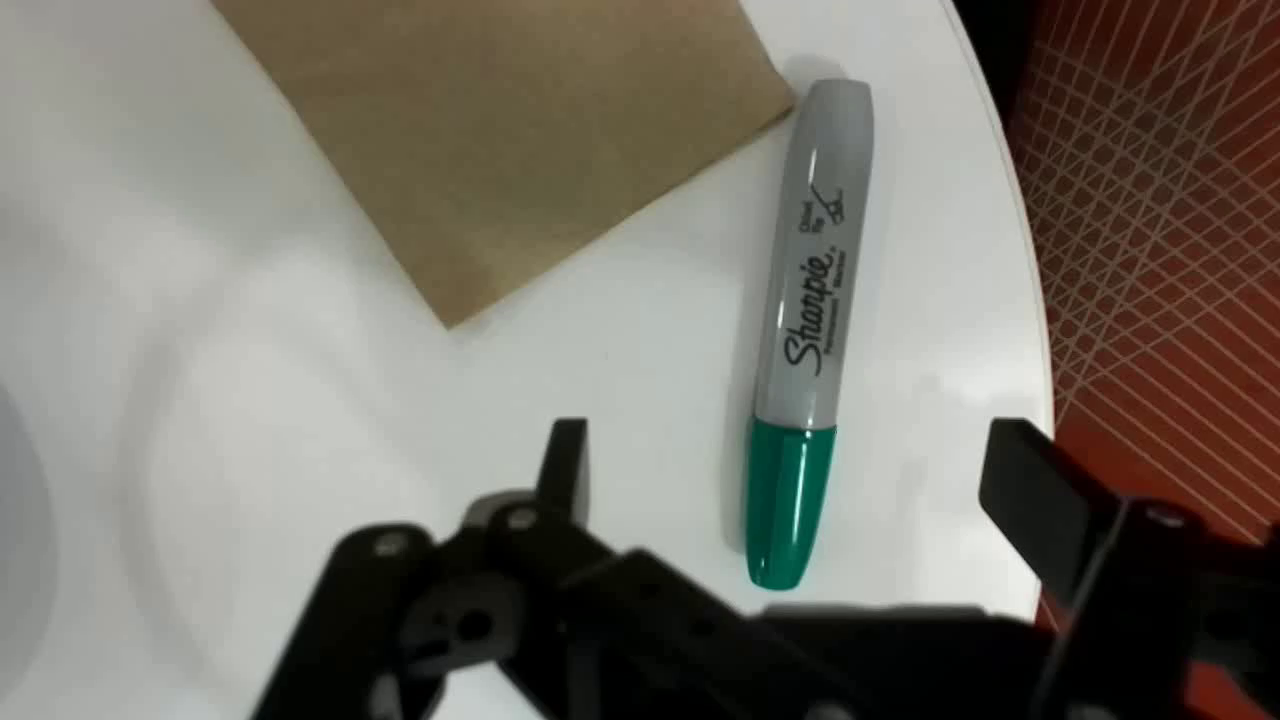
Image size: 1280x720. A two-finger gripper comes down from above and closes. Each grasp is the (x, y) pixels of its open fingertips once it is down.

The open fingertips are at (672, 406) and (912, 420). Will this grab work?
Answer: Yes

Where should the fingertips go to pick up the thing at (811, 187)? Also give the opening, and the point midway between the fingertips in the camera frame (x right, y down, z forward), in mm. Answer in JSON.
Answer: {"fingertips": [[719, 351], [880, 361]], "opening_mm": 44, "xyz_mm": [43, -2, 201]}

